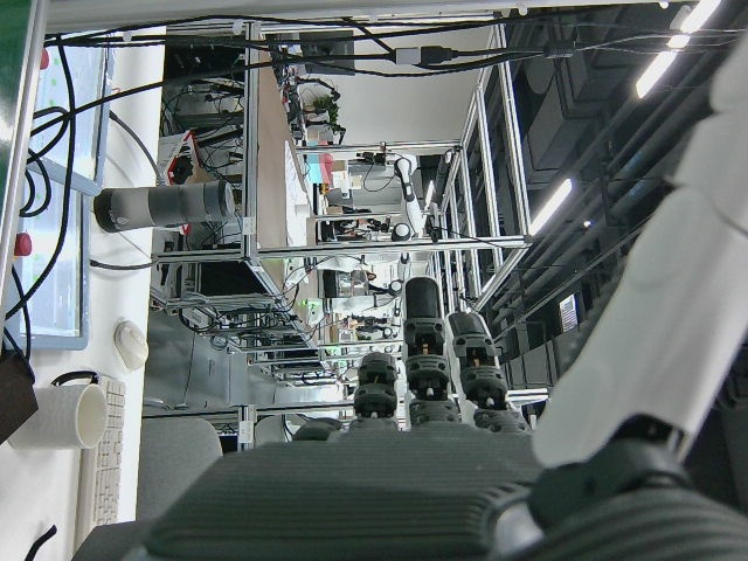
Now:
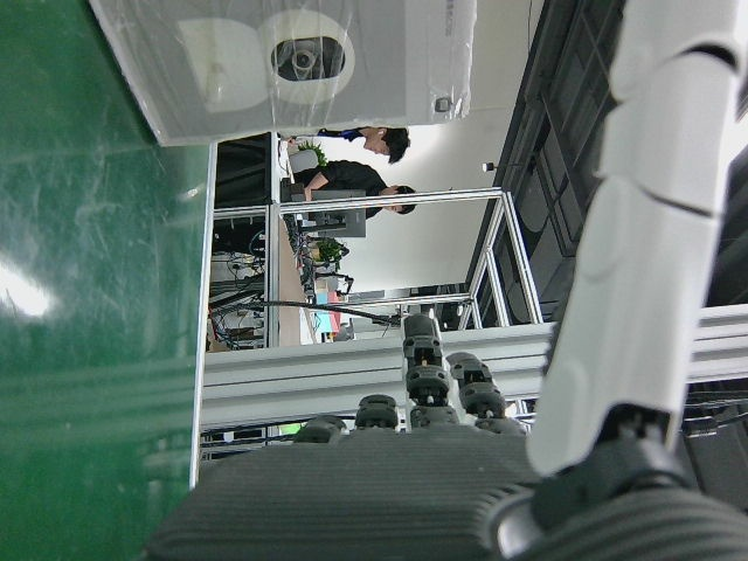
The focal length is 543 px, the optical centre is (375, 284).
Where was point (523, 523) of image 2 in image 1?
moved
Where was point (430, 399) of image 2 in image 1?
moved
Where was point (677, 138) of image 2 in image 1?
out of view
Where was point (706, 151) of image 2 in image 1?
out of view
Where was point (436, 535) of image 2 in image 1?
moved
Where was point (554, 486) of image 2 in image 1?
on the gripper
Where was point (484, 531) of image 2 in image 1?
moved
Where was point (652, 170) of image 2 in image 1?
moved
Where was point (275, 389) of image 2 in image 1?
out of view
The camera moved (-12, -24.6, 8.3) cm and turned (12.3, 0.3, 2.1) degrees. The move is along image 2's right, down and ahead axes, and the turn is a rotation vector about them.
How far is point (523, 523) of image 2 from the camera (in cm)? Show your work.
Same point in image 1: it moved, so can't triangulate
Estimated depth ~ 10.4 cm
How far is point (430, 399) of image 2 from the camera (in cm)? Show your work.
Same point in image 1: it moved, so can't triangulate
Estimated depth ~ 23.2 cm
